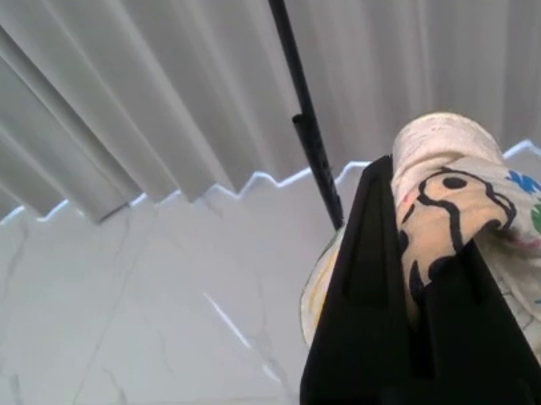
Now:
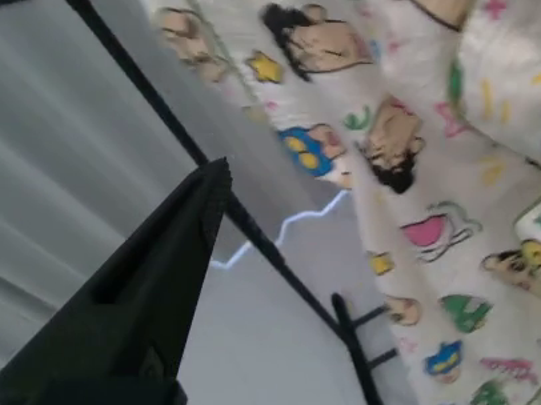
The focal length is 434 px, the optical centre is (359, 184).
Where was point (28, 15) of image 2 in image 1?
out of view
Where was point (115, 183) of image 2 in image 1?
[207, 68]
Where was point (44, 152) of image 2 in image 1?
[152, 16]
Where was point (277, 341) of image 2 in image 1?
[303, 275]
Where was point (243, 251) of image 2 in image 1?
[300, 175]
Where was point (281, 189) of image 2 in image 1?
[359, 132]
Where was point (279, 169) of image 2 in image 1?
[364, 113]
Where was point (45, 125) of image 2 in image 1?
out of view
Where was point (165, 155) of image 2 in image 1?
[263, 59]
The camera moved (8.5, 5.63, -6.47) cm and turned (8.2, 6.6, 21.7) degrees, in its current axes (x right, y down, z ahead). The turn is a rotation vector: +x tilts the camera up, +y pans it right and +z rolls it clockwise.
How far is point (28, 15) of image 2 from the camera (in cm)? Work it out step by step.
In image 1: out of view, so can't triangulate
Depth ~ 101.0 cm
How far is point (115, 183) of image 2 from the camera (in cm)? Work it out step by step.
In image 1: (207, 68)
Lens distortion: small
With the camera's turn undone = (207, 68) rotated by (-8.2, -6.6, -21.7) degrees = (130, 202)
Shift in y = 202 - 183 = 19 px
Pixels from centre = 202 - 184 = 18 px
Depth = (focal length * move down - pixels from centre * move ahead) / shift = (434 * 5.63 - 18 * (-6.47)) / 19 = (2443.42 - (-116.46)) / 19 = 2559.88 / 19 = 134.7 cm
